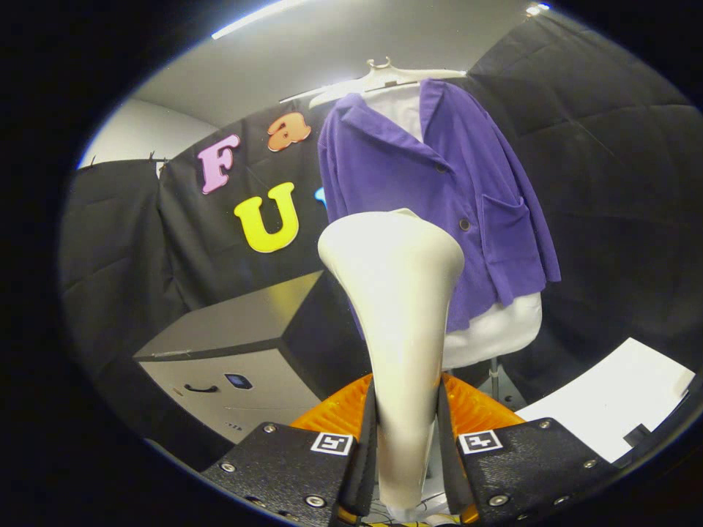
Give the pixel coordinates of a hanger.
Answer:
(386, 73)

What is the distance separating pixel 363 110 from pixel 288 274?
851 mm

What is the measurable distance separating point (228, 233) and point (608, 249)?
154.4 centimetres

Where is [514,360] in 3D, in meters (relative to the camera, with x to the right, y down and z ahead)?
(0.888, 0.636, 1.015)

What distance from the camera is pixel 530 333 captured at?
1.270 feet

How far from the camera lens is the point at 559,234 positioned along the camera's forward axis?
25.74 inches

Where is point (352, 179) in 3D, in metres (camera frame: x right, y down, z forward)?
(-0.004, -0.182, 0.433)

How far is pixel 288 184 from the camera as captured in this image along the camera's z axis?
104.2 cm

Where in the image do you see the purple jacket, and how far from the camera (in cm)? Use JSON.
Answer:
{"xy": [456, 197], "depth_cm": 39.0}

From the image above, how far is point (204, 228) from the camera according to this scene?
1049mm

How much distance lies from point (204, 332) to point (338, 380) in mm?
282

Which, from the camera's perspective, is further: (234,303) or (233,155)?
(233,155)

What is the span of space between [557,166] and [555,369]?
1.06 m

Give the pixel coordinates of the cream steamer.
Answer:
(398, 322)

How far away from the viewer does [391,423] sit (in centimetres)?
10.1

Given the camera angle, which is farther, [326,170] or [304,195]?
[304,195]

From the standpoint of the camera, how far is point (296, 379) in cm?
29.6

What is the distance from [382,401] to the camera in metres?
0.11

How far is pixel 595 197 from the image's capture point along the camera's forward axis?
428 millimetres
